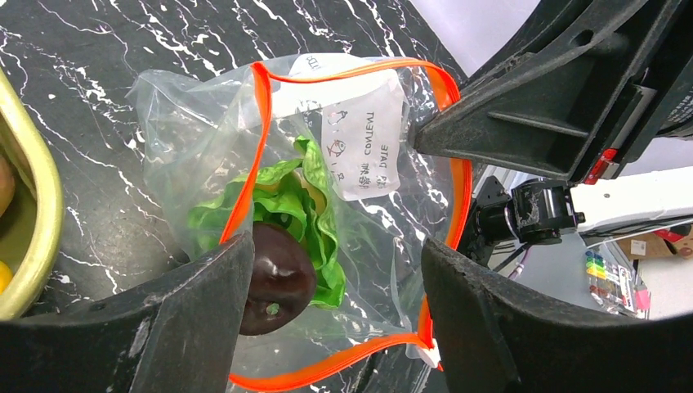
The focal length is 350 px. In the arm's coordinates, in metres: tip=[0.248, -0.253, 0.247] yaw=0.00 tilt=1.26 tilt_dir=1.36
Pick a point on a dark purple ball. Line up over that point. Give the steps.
Dark purple ball: at (279, 279)
Where the gripper would land: (278, 262)
Offset right in the image ≈ 0.001 m
Offset up in the image ≈ -0.009 m
Image right, in the arm's axes = (cos(yaw), sin(yaw)) = (cos(0.00), sin(0.00)) = (1.000, 0.000)
Image up, in the arm's axes = (-sin(yaw), cos(yaw)) = (0.000, 1.000)
Move = offset right · image right + offset up · image up = 0.001 · (1.000, 0.000) + (-0.009) · (0.000, 1.000) = (0.001, -0.009) m
Target = tip + move = (0.248, -0.253) + (0.001, -0.009) = (0.249, -0.262) m
Distance to move = √(0.001² + (-0.009)²) = 0.009 m
Already lined up (within 0.02 m)? 0.009 < 0.02, so yes
